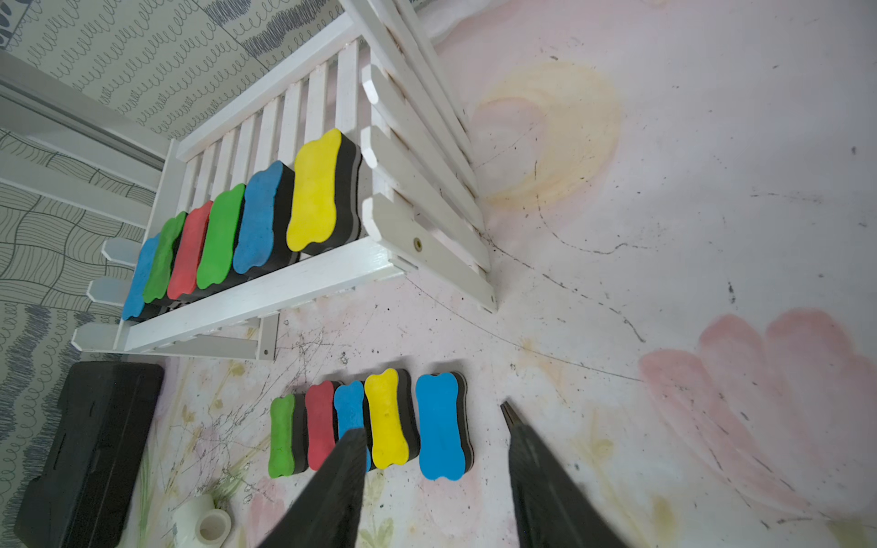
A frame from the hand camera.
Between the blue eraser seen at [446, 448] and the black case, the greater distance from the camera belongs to the black case.
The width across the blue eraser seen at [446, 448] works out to 3.6 cm.
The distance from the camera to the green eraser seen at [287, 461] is 29.9 cm.
